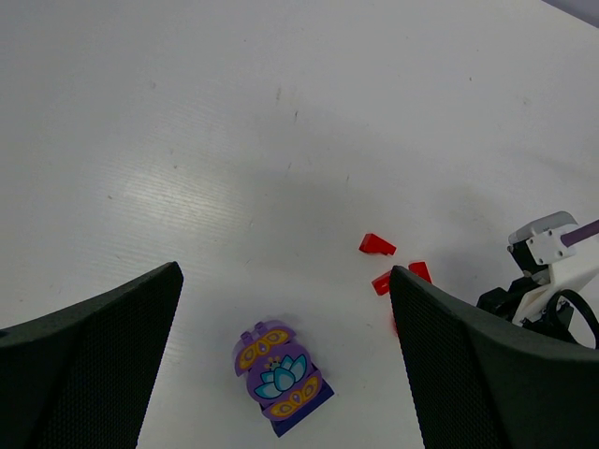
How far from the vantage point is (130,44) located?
0.348 m

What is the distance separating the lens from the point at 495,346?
70mm

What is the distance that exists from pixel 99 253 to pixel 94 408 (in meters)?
0.274

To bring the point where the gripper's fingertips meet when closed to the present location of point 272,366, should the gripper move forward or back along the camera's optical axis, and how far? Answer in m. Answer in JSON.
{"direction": "forward", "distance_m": 0.178}

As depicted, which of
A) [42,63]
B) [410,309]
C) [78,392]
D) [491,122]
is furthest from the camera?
[491,122]

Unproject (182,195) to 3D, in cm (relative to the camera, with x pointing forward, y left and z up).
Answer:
(35.0, 11.0, 3.0)

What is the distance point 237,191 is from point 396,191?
17.2cm

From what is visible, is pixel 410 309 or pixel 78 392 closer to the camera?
pixel 78 392

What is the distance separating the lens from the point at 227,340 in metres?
0.351

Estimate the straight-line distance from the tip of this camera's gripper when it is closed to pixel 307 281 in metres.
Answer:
0.226

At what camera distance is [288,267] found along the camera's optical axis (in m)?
0.369

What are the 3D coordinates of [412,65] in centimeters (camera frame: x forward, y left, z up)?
(41.6, -13.1, 18.4)

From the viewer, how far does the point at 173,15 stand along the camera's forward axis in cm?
36.0

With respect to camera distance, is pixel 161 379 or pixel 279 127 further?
pixel 279 127

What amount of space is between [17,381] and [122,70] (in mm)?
351

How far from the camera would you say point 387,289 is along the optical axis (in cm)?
38.5

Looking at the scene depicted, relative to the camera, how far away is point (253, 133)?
0.369m

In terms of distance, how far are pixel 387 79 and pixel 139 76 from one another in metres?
0.260

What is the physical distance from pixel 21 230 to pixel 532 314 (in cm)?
41.7

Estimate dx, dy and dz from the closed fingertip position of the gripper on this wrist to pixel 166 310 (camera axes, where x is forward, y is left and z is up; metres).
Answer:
(-0.014, 0.043, -0.013)

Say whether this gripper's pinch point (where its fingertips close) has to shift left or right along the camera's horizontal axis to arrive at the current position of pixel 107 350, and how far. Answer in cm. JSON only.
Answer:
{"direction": "left", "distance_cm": 4.4}

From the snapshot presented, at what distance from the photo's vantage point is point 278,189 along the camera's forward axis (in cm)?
37.1

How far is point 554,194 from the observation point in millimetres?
451

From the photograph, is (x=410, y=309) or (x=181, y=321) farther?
(x=181, y=321)

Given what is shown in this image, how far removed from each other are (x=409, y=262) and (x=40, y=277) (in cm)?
35.7

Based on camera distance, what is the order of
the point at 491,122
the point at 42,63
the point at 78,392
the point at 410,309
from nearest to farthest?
the point at 78,392
the point at 410,309
the point at 42,63
the point at 491,122

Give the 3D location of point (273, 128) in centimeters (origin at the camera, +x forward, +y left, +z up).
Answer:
(37.4, 2.5, 10.0)
